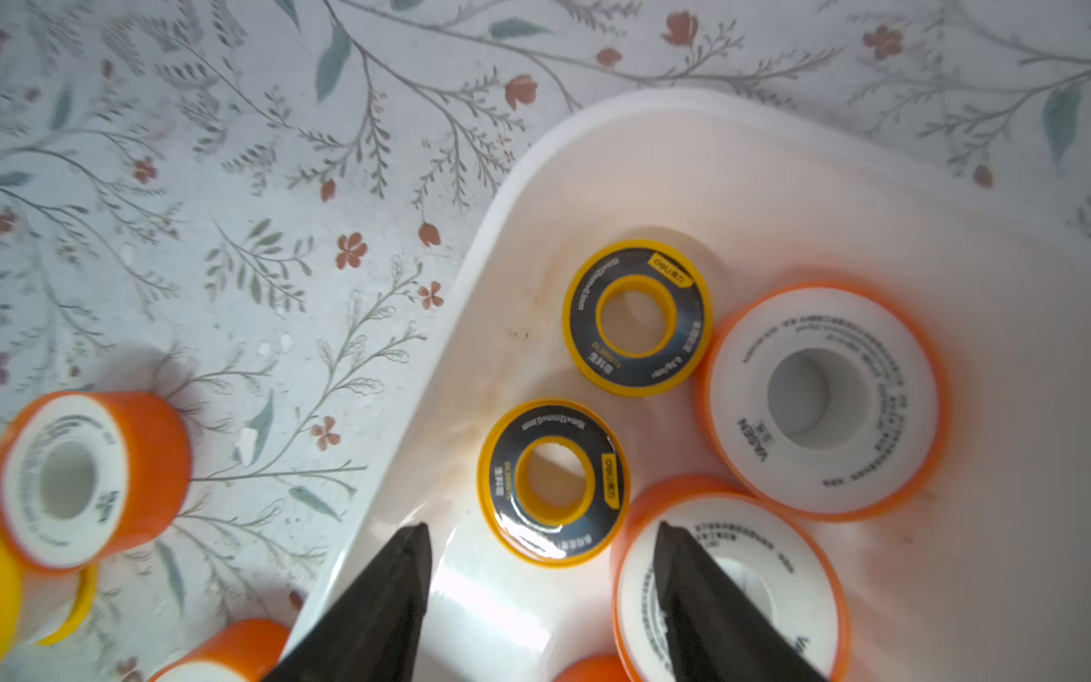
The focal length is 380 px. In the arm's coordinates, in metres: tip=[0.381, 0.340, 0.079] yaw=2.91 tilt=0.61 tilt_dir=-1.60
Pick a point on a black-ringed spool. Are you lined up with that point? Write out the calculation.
Black-ringed spool: pixel (507, 490)
Going straight down, the gripper lands at: (563, 487)
Offset right in the image ≈ -0.019 m
Offset up in the image ≈ 0.002 m
Image right, in the arm's axes = (cos(yaw), sin(yaw)) = (cos(2.91), sin(2.91)) = (-0.973, 0.230)
Image up, in the arm's axes = (-sin(yaw), cos(yaw)) = (-0.230, -0.973)
Move = offset right · image right + offset up · image up = -0.019 · (-0.973, 0.230) + 0.002 · (-0.230, -0.973) = (0.018, -0.006) m
Target = tip + move = (0.381, 0.340) + (0.018, -0.006) = (0.399, 0.334) m
Length of the move = √(0.018² + (-0.006)²) = 0.019 m
Lined up (within 0.02 m)? 0.019 < 0.02, so yes
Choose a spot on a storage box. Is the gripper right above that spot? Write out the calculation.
Storage box: pixel (767, 154)
Going straight down, the gripper lands at: (563, 487)
Offset right in the image ≈ 0.060 m
Offset up in the image ≈ 0.097 m
Image right, in the arm's axes = (cos(yaw), sin(yaw)) = (cos(2.91), sin(2.91)) = (-0.973, 0.230)
Image up, in the arm's axes = (-sin(yaw), cos(yaw)) = (-0.230, -0.973)
Move = offset right · image right + offset up · image up = 0.060 · (-0.973, 0.230) + 0.097 · (-0.230, -0.973) = (-0.081, -0.081) m
Target = tip + move = (0.381, 0.340) + (-0.081, -0.081) = (0.300, 0.259) m
Length of the move = √((-0.081)² + (-0.081)²) = 0.115 m
Lined up (within 0.02 m)? 0.115 ≥ 0.02, so no
